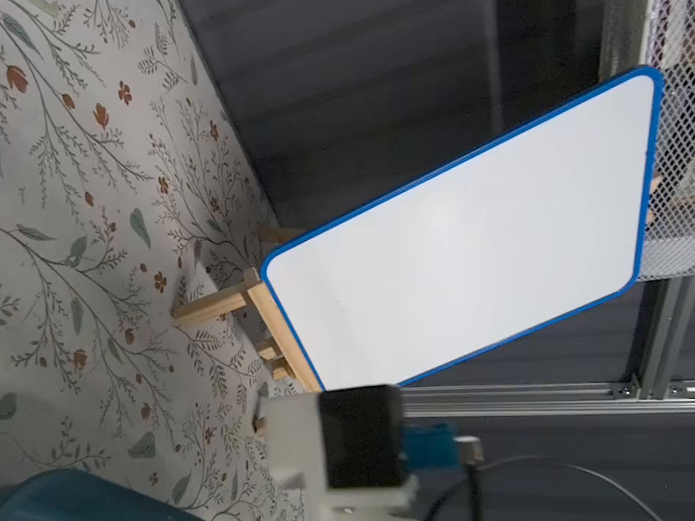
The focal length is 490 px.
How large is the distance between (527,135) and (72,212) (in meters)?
0.32

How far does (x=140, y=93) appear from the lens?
0.39 meters

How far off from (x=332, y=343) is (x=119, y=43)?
0.29 metres

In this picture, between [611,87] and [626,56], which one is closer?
[611,87]

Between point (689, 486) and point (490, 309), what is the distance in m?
0.54

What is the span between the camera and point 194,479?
0.39m

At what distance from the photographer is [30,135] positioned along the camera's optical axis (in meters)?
0.27

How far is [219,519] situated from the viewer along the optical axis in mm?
419

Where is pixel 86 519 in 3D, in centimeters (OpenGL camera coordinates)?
(-15.5, -14.6, -25.8)

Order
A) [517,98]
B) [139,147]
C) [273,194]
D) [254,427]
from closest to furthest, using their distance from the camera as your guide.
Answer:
1. [139,147]
2. [254,427]
3. [517,98]
4. [273,194]

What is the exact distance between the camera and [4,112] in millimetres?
256

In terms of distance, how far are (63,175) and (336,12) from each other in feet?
1.09

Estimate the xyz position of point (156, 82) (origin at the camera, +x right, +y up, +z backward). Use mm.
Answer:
(-166, 145, -419)

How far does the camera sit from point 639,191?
46.1cm

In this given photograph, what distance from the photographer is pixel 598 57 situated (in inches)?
22.05

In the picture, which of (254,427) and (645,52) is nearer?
(645,52)

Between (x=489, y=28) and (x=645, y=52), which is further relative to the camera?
(x=489, y=28)

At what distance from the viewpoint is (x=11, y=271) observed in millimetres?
244

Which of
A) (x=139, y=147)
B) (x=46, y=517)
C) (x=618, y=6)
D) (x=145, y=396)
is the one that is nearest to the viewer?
(x=46, y=517)

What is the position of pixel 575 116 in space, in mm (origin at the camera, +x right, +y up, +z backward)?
(147, 89, -403)

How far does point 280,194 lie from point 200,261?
245mm

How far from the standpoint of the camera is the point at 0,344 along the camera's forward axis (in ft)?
0.75

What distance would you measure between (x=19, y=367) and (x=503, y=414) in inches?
33.24
